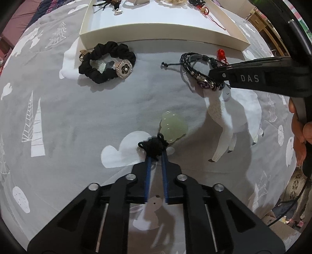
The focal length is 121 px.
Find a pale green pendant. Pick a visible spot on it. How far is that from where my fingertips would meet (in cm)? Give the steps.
Where the fingertips would meet: at (155, 156), depth: about 13.1 cm
Pale green pendant: at (173, 125), depth: about 13.4 cm
Ahead = object depth - fingertip depth = 13.4 - 13.1 = 0.3 cm
Right of the fingertips: about 2.0 cm
Down from the fingertips: about -3.4 cm
Straight-line distance = sqrt(ahead^2 + right^2 + down^2) = sqrt(0.3^2 + 2.0^2 + (-3.4)^2) = 4.0 cm
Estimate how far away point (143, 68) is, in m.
0.141
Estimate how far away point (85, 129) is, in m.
0.119
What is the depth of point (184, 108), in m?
0.142
